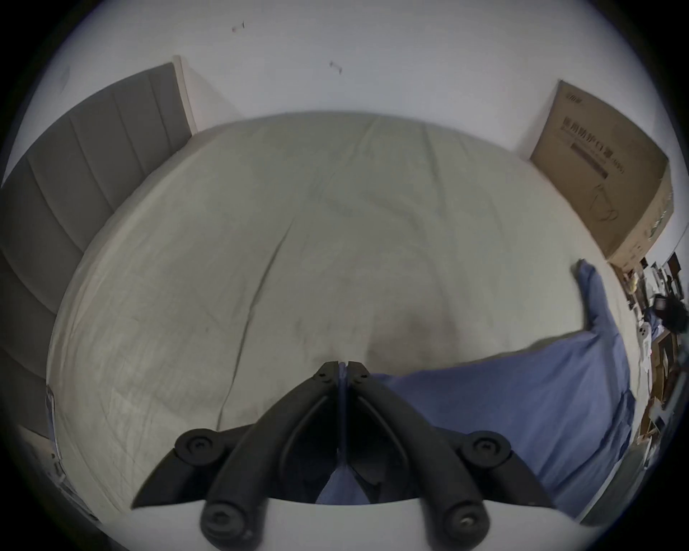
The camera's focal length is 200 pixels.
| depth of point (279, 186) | 261 mm |
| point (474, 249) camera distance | 210 mm |
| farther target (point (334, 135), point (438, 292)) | point (334, 135) |
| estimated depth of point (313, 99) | 533 mm |
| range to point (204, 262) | 187 mm |
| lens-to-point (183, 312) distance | 155 mm |
